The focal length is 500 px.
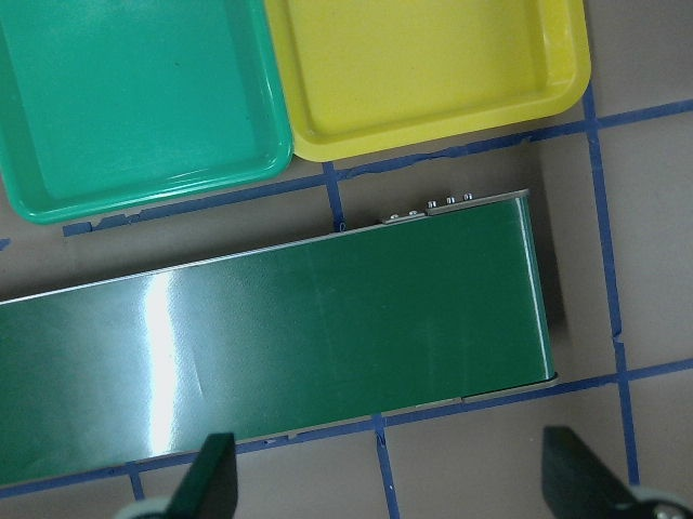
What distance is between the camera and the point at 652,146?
0.449 meters

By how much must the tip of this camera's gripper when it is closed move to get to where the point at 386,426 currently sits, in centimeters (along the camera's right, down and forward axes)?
(2.4, 10.3, 32.5)

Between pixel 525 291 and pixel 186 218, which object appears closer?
pixel 525 291

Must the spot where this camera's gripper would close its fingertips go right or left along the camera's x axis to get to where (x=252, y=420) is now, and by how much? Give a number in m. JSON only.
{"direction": "left", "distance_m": 0.089}

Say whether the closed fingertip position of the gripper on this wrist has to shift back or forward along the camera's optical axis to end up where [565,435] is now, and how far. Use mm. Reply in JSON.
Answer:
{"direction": "back", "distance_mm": 21}

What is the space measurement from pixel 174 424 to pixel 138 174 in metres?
0.219

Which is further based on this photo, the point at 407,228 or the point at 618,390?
the point at 618,390

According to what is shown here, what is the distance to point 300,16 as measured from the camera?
43.2cm

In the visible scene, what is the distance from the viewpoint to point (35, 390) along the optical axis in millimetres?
407

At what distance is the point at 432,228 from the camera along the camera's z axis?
388 mm

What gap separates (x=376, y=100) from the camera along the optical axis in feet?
1.451

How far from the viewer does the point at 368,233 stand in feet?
1.274

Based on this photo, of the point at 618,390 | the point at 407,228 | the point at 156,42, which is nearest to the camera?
the point at 407,228

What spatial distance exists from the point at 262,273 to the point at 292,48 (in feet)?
0.654

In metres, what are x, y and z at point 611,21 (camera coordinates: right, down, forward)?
(0.227, -0.207, 0.433)

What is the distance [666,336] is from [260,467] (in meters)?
0.408

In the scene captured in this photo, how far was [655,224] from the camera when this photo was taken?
458 millimetres

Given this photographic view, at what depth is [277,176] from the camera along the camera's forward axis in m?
0.452

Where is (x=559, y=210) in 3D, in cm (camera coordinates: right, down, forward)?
(19.1, -4.5, 45.7)

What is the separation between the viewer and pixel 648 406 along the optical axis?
483 mm

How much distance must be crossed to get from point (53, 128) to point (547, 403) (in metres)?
0.520

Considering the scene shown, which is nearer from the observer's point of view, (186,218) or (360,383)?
(360,383)

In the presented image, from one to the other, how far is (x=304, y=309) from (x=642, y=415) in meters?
0.349

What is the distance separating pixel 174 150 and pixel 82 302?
0.150m

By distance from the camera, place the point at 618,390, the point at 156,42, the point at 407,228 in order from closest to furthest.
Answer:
the point at 407,228 < the point at 156,42 < the point at 618,390

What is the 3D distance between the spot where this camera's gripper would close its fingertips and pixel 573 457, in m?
0.057

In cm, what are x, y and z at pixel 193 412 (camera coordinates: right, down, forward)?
(-12.6, 12.4, 40.8)
